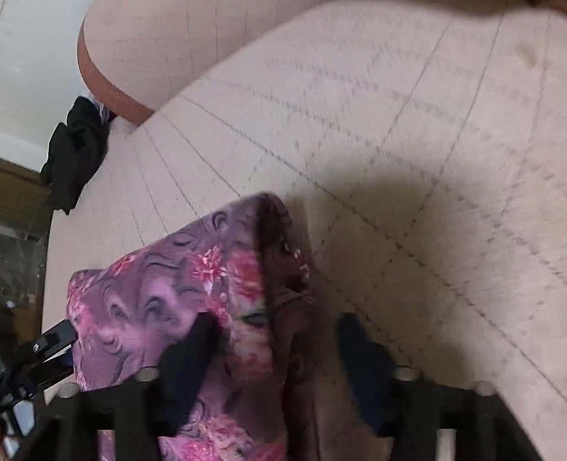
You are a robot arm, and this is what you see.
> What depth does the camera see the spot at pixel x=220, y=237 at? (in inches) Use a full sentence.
In camera coordinates, the spot at pixel x=220, y=237 has a depth of 4.4 in.
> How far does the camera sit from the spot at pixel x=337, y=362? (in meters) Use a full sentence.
Along the camera's viewing axis, the spot at pixel x=337, y=362 is 0.120 m out.
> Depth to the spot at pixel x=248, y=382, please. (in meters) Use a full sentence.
Seen from the camera, the spot at pixel x=248, y=382 lies at a depth of 0.095 m.
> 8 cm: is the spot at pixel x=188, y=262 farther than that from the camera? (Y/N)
Y
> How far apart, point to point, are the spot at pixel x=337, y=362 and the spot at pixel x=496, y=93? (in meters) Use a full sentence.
As the crow flies, the spot at pixel x=337, y=362 to the spot at pixel x=496, y=93 is 0.158 m.
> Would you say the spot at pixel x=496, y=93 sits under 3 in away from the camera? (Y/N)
N
